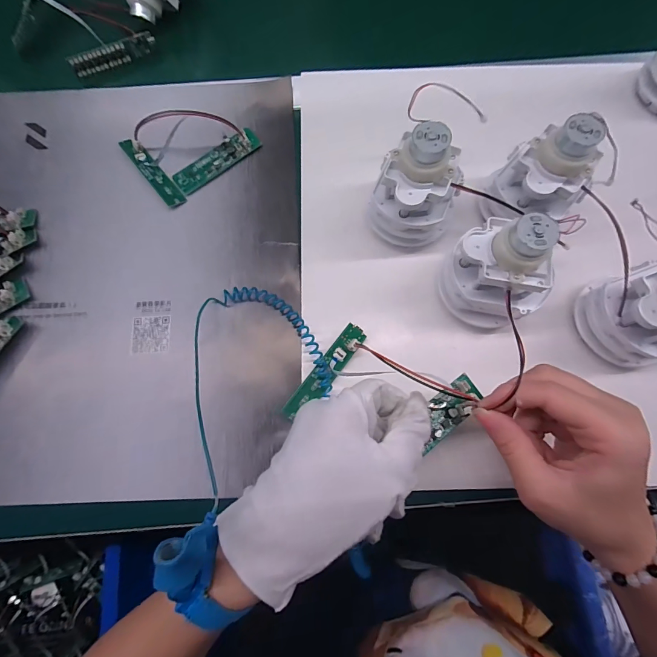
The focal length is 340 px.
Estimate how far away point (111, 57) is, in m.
0.330
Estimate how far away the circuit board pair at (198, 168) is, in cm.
29.4
